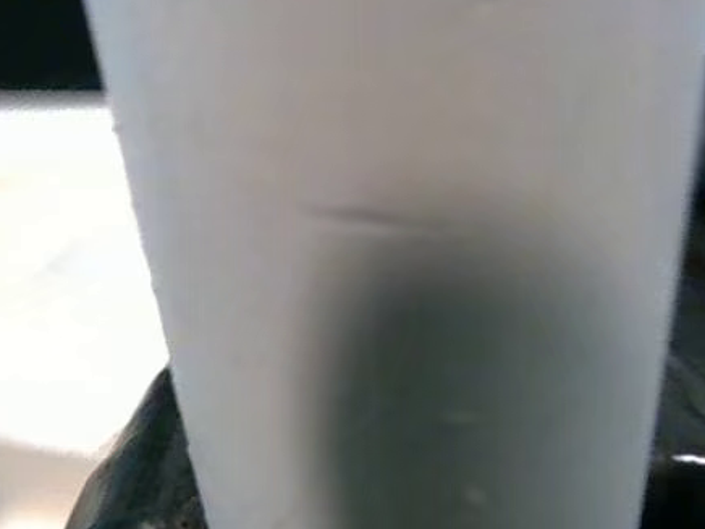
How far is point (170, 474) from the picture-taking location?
2.31 inches

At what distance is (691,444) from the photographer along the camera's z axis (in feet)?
0.192

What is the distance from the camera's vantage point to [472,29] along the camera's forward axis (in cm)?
4.1

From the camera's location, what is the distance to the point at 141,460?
0.200 feet

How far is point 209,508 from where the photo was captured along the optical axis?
0.181ft

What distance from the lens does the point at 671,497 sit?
0.189 ft

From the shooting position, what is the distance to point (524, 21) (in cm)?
4.1

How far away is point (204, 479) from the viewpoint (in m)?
0.054
